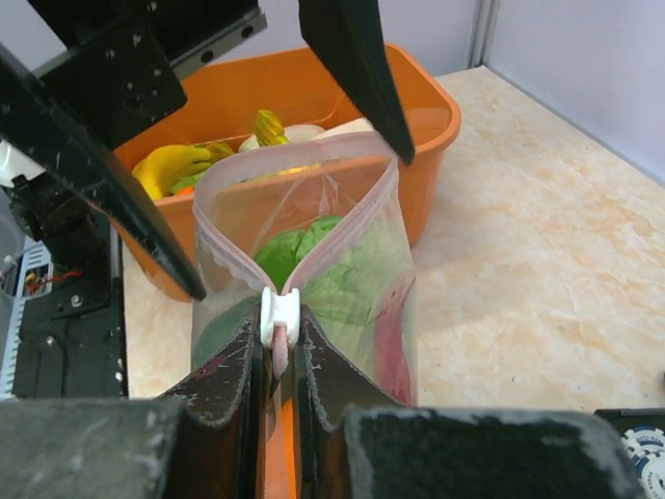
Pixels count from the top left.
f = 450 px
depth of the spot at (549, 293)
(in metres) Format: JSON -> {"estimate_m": 0.510}
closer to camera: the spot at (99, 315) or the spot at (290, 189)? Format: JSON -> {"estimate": "spot at (290, 189)"}
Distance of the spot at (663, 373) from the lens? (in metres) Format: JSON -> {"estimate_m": 0.441}
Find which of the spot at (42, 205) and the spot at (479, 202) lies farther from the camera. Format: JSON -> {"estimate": "spot at (479, 202)"}
